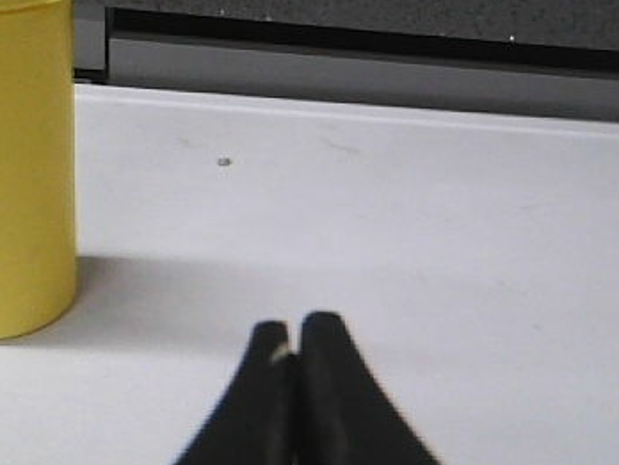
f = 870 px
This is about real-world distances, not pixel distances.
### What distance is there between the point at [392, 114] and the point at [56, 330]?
29 cm.

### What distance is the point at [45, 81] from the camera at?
31 cm.

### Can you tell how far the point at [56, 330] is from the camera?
38 cm.

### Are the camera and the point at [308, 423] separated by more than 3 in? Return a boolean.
True

